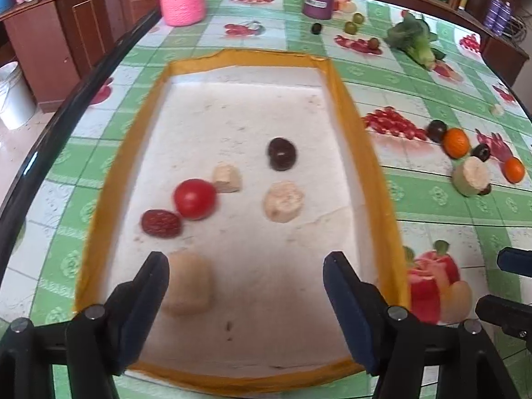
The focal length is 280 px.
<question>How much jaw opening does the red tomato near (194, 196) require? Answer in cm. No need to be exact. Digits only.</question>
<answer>3</answer>
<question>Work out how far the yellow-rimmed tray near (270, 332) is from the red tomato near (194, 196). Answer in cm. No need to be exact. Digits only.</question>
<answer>11</answer>
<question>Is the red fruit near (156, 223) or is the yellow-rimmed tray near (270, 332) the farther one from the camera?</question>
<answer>red fruit</answer>
